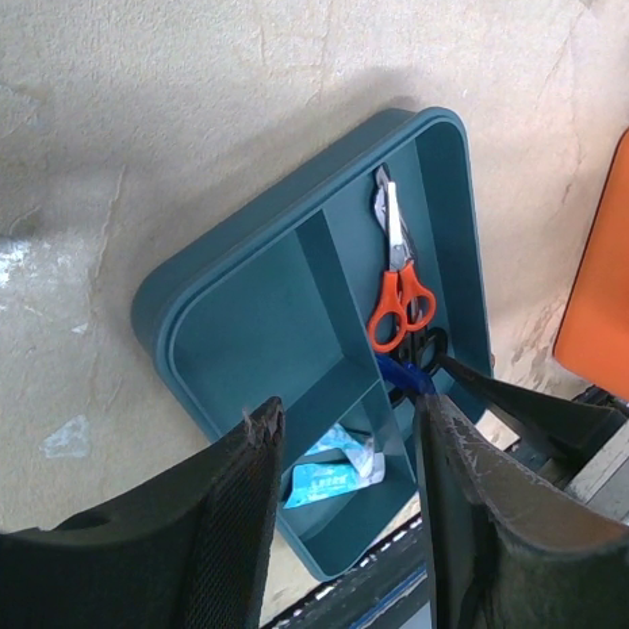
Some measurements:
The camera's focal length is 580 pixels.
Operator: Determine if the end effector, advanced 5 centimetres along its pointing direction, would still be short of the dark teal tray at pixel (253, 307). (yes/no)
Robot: yes
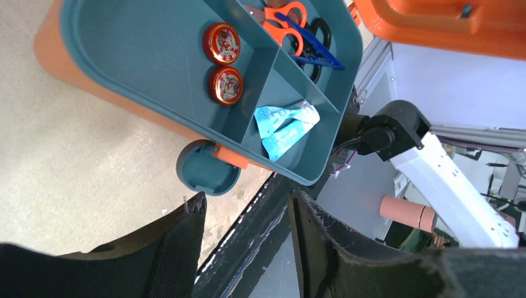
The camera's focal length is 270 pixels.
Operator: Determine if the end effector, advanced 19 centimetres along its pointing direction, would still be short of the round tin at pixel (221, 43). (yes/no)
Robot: no
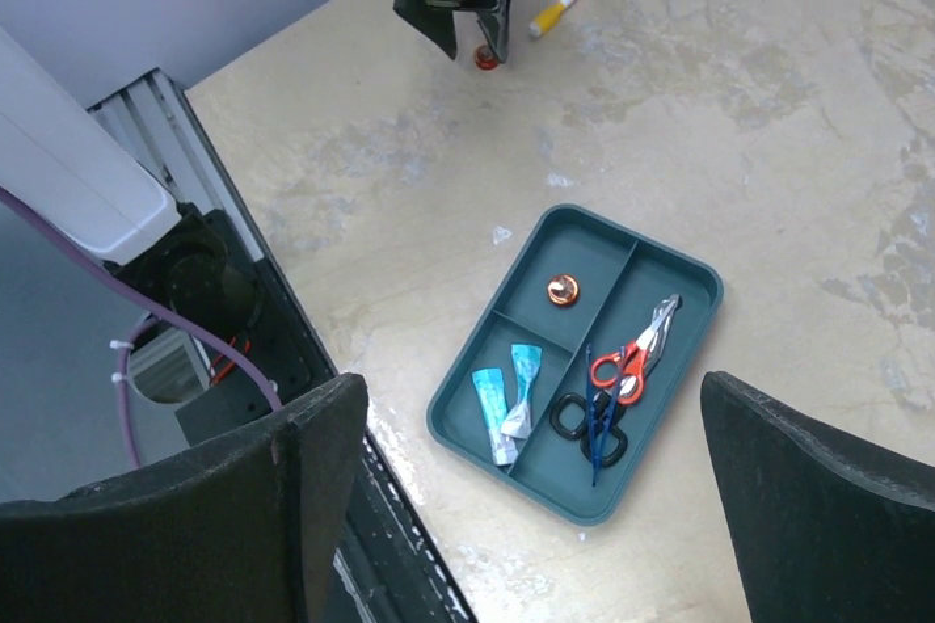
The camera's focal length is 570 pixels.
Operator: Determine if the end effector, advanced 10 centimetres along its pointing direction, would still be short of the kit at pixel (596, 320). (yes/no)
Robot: yes
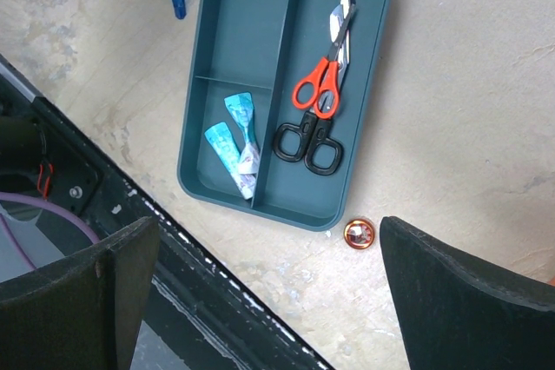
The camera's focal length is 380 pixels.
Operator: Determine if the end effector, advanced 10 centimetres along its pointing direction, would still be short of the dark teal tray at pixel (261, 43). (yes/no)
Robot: yes
